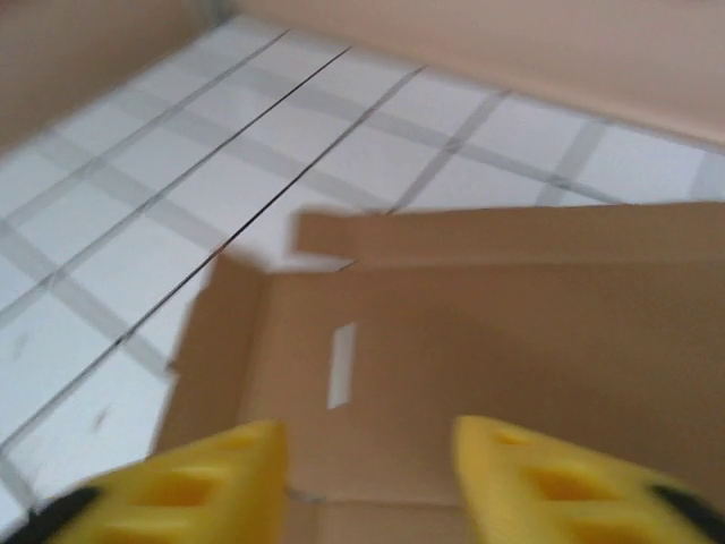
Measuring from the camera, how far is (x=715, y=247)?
1.041ft

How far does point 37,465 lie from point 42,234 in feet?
0.71

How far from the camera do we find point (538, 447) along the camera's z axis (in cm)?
7.4

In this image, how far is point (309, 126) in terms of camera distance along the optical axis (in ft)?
1.48

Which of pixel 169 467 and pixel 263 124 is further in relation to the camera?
pixel 263 124

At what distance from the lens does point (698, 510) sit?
0.187 ft

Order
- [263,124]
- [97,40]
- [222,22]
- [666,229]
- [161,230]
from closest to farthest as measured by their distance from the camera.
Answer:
[666,229] < [161,230] < [263,124] < [97,40] < [222,22]

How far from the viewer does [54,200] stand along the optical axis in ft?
1.38

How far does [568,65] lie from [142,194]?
1.396 feet

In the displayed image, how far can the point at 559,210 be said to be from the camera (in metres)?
0.35

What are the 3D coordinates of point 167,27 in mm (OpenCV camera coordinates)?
(-268, -342, 608)

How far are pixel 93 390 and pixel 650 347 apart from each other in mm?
363

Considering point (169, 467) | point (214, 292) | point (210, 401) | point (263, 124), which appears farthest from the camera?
point (263, 124)

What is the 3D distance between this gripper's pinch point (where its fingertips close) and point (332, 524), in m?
0.17

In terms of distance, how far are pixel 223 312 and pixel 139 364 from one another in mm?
70

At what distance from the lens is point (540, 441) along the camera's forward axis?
0.08 meters

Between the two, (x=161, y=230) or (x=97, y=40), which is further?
(x=97, y=40)

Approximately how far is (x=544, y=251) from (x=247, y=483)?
0.31m

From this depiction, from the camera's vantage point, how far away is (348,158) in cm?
41.6

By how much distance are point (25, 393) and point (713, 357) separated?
44.5cm

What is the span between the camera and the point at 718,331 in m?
0.28

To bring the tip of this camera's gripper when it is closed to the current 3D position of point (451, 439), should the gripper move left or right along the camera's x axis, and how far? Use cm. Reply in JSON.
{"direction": "right", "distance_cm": 4.9}

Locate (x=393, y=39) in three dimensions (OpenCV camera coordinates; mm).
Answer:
(37, -280, 525)

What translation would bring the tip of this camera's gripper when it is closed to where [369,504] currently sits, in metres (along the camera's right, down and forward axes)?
(0.002, 0.089, 0.147)

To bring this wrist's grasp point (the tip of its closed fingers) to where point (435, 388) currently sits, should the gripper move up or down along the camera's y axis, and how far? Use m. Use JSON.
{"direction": "down", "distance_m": 0.034}

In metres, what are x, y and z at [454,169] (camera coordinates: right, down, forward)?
(0.082, -0.094, 0.394)

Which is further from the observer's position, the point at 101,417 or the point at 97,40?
the point at 97,40
